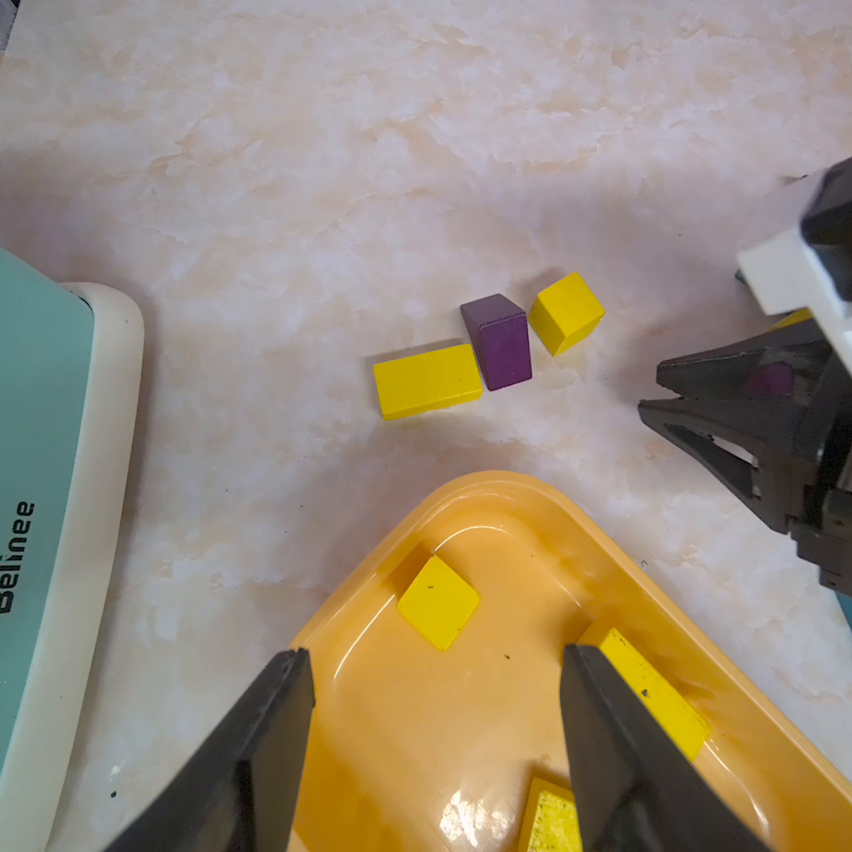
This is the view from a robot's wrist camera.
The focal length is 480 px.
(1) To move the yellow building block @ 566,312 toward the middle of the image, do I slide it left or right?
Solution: left
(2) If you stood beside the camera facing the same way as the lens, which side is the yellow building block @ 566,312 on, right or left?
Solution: right
